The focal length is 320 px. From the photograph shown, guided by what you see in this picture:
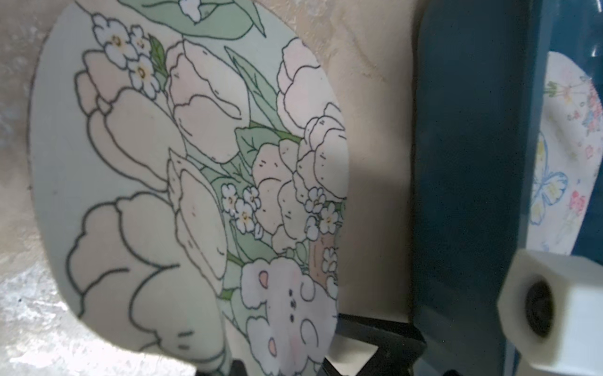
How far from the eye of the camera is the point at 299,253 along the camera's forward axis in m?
0.15

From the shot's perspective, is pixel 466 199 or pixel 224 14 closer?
pixel 224 14

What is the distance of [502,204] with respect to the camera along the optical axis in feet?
0.57

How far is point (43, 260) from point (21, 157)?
0.04m

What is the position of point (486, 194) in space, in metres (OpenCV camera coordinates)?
(0.088, 0.003, 0.180)

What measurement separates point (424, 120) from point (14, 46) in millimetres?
203

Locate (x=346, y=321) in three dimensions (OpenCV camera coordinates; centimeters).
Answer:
(2.3, 7.1, 18.6)

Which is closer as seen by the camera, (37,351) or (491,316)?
(37,351)

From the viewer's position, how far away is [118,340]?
62mm

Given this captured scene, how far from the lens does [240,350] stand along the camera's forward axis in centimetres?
10.1

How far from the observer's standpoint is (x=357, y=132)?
19.6 centimetres

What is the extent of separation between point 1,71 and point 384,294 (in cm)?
24.5

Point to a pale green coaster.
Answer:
[186,160]

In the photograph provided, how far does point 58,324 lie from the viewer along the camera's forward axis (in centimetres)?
11.4

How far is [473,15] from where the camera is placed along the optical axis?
0.17 meters

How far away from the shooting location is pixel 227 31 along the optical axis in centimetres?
13.6

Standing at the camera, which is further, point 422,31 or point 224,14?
point 422,31

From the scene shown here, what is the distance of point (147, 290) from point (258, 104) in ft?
0.33
